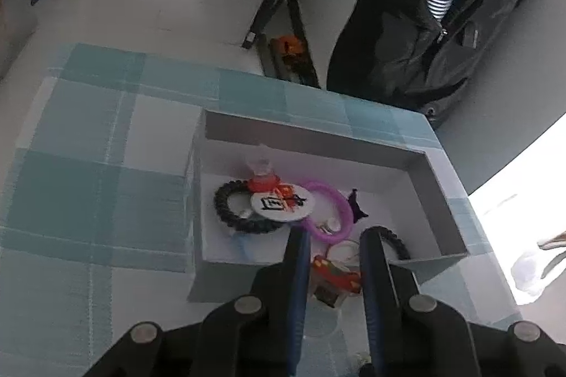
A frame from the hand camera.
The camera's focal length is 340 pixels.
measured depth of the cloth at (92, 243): 159 mm
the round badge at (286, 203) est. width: 42 mm
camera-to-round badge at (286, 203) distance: 219 mm
